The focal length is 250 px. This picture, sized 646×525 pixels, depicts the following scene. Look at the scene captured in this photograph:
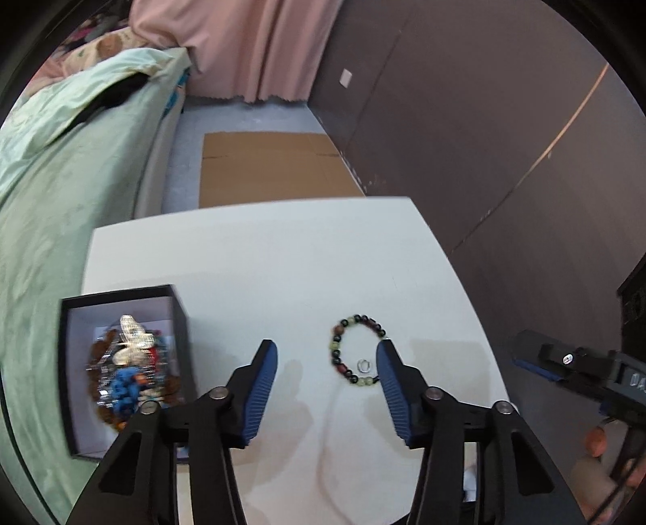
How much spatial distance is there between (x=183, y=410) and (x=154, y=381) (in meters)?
0.097

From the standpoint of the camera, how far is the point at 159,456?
47mm

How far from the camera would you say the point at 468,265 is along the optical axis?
2.098ft

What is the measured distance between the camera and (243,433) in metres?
0.063

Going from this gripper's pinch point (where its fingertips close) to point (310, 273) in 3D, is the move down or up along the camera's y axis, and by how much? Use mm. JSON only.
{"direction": "up", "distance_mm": 42}

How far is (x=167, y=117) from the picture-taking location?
0.615m

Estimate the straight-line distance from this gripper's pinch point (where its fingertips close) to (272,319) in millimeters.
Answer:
96

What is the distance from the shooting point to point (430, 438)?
0.193 feet

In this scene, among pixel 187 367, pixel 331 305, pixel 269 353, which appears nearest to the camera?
pixel 269 353

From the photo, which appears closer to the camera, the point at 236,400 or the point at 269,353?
the point at 236,400

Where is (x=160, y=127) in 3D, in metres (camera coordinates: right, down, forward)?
(-0.543, -0.507, 0.569)

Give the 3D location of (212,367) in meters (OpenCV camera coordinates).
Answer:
(-0.091, 0.071, 0.179)

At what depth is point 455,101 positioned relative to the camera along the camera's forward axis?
52.5 centimetres

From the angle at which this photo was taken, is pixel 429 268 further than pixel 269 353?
Yes

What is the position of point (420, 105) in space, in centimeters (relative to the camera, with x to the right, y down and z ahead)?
(32.5, -59.6, 64.5)

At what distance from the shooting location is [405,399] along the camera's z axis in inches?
2.95

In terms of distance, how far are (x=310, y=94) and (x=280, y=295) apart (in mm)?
1683

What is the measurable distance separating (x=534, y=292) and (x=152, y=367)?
2.326 feet

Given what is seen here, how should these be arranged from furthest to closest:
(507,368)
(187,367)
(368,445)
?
1. (507,368)
2. (368,445)
3. (187,367)

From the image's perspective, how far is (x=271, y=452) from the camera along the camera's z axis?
157 millimetres

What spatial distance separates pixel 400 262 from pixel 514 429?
0.818ft

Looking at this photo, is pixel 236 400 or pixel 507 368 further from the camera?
pixel 507 368

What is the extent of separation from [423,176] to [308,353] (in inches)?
29.46

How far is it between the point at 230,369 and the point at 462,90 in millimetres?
849

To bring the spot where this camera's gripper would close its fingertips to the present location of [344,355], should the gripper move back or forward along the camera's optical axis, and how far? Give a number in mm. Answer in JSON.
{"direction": "forward", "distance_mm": 86}

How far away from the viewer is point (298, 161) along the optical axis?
105.4 cm

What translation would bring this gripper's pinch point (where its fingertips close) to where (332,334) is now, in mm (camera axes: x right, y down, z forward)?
(6, 14, 93)
